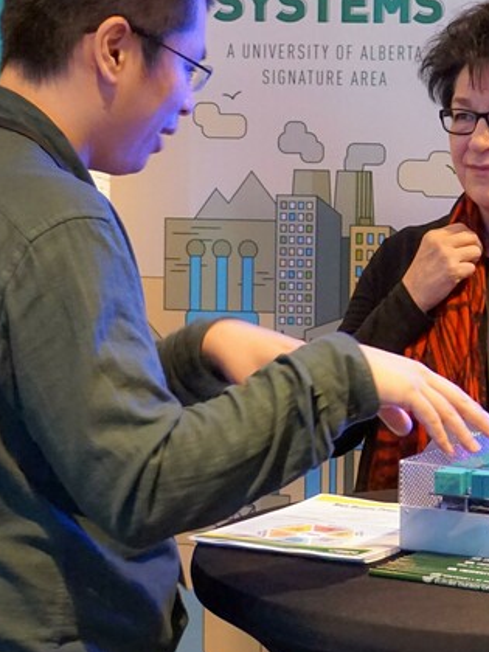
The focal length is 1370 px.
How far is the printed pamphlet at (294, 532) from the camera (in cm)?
195.6
